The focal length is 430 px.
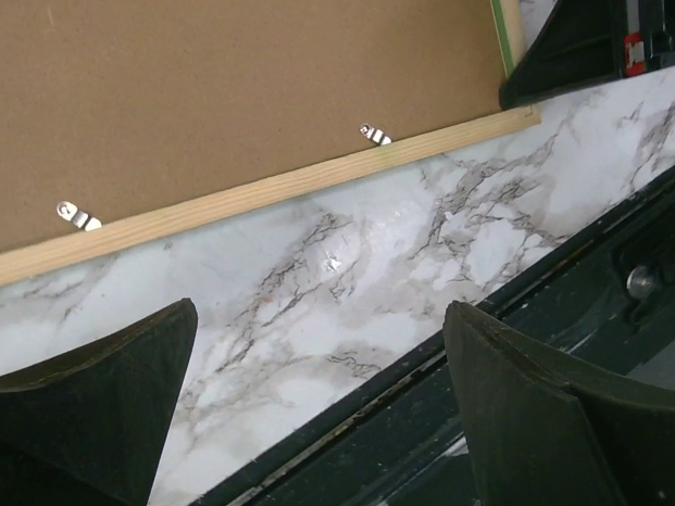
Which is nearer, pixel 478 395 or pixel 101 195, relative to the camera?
pixel 478 395

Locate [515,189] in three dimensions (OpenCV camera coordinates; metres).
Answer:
(0.138, -0.049, 0.328)

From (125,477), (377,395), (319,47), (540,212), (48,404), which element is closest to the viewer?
(48,404)

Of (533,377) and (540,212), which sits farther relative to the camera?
(540,212)

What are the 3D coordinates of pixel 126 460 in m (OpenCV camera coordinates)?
(-0.050, 0.049, 0.099)

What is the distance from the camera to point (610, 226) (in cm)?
36.2

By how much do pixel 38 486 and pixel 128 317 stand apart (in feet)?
0.641

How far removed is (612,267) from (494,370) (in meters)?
0.333

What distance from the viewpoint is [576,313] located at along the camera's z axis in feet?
1.178

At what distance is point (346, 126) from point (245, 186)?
0.240ft

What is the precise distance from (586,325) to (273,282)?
0.273 m

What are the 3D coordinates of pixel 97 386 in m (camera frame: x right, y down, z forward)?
(-0.050, 0.028, 0.088)

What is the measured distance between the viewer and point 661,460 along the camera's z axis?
0.174 ft

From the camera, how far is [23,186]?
22.1 cm

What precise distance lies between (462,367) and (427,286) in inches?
7.41

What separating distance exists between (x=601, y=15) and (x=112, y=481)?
310mm

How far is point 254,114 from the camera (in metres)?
0.250

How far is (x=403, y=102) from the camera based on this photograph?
0.909 feet

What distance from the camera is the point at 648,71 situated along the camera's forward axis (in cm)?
22.0

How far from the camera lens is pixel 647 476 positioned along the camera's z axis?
5.6 centimetres

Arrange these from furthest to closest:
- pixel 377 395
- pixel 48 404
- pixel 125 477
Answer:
1. pixel 377 395
2. pixel 125 477
3. pixel 48 404

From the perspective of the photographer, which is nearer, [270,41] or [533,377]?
[533,377]

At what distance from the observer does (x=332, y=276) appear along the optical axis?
288 mm
